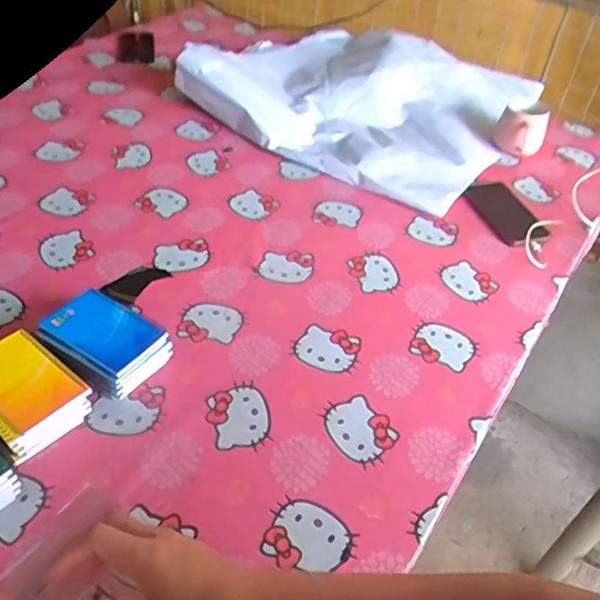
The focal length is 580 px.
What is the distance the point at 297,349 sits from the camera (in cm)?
75.6

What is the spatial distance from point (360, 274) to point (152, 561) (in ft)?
1.871

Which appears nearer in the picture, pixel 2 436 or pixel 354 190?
pixel 2 436

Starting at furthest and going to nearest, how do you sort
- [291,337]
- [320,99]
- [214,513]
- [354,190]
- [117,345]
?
1. [320,99]
2. [354,190]
3. [291,337]
4. [117,345]
5. [214,513]

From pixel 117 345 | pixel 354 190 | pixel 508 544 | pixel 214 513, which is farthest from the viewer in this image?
pixel 508 544

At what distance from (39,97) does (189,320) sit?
2.571ft

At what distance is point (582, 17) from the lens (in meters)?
1.116

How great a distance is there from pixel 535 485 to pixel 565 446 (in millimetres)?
188

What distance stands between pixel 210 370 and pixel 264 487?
174mm

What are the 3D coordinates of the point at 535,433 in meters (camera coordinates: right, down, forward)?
(0.735, 0.417, 1.805)

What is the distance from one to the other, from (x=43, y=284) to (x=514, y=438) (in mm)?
1473

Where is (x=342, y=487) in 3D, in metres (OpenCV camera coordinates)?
(0.046, 0.199, 0.616)

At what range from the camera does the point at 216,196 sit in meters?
1.006

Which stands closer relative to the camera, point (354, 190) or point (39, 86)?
point (354, 190)

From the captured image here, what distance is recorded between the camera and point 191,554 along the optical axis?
0.375m

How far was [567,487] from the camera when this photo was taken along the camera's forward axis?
5.559ft

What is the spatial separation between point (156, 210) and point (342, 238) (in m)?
0.313

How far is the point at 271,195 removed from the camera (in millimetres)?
1006

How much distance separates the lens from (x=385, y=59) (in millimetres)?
1290

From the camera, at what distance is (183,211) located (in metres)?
0.968

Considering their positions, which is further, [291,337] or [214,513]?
[291,337]

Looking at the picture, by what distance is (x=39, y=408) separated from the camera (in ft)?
2.020

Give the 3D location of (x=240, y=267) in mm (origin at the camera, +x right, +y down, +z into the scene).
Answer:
(-89, -49, 864)
